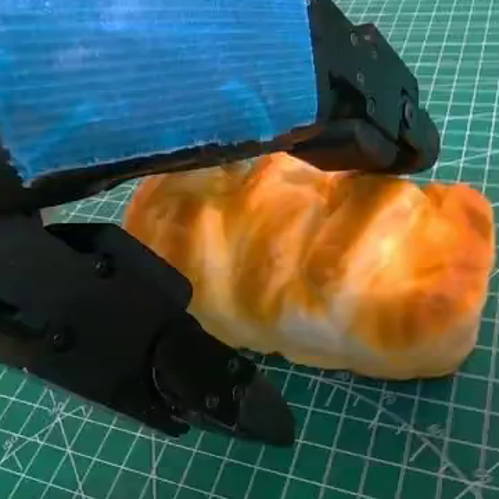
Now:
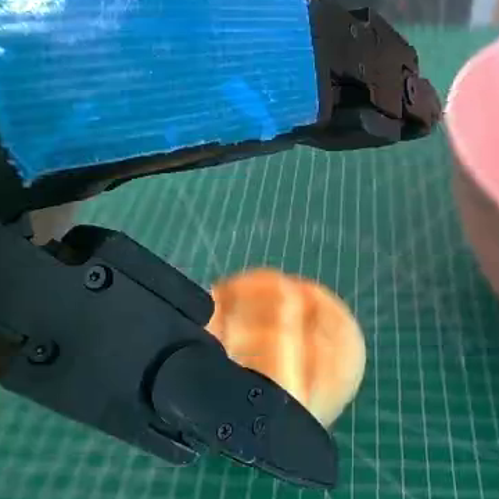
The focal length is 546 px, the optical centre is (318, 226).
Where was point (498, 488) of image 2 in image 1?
out of view
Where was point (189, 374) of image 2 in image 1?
on the gripper
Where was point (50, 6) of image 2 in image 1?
moved
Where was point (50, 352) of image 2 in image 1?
on the gripper
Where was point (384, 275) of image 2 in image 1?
out of view
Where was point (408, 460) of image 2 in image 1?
out of view
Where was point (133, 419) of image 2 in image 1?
on the gripper
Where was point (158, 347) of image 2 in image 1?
on the gripper
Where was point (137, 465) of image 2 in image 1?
out of view
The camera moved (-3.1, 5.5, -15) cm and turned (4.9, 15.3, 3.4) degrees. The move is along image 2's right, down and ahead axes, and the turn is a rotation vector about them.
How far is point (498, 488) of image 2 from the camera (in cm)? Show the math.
Match in image 1: out of view, so can't triangulate
Depth ≈ 20.2 cm
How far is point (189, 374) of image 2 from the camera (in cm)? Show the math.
Match in image 1: it moves with the camera, so can't triangulate
Depth ≈ 8.9 cm
